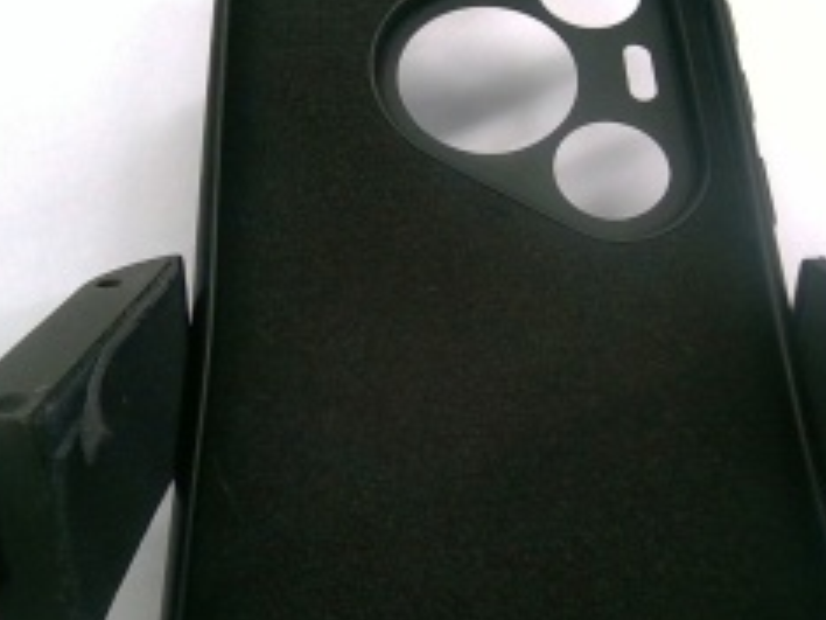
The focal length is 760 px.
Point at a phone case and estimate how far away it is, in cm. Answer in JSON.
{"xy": [509, 520], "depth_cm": 8.1}
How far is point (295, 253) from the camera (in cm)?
9.3
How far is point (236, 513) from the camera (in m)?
0.08
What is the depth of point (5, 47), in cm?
15.6
